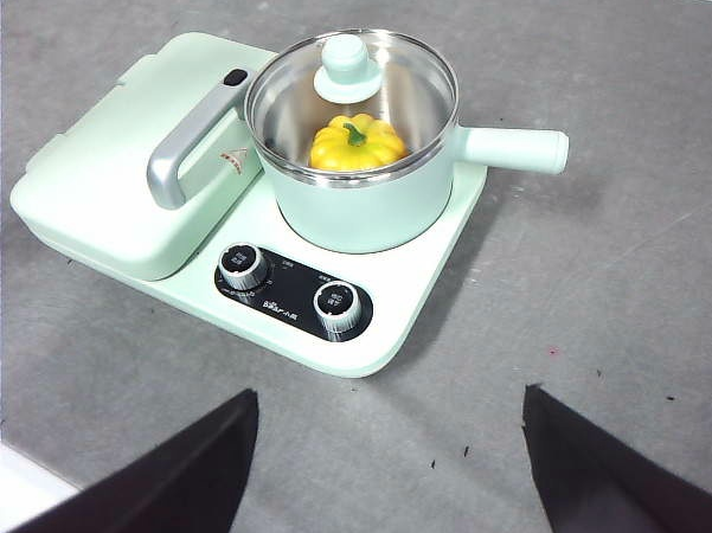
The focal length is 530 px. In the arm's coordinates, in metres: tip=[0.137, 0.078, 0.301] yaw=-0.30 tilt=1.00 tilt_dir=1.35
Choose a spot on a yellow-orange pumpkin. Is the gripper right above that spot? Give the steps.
Yellow-orange pumpkin: pixel (356, 142)
Going straight down, the gripper lands: below the picture
Offset right in the picture ≈ -0.046 m
Offset up in the picture ≈ 0.284 m
Picture right, in the arm's axes = (cos(yaw), sin(yaw)) = (cos(-0.30), sin(-0.30)) = (0.955, -0.296)
Picture up, in the arm's axes = (-sin(yaw), cos(yaw)) = (0.296, 0.955)
Move = offset right × picture right + offset up × picture up = -0.046 × (0.955, -0.296) + 0.284 × (0.296, 0.955) = (0.040, 0.285) m
Target = tip + move = (0.137, 0.078) + (0.040, 0.285) = (0.177, 0.363) m
Length of the move = √(0.040² + 0.285²) = 0.288 m
Lined up (within 0.02 m)? 0.288 ≥ 0.02, so no
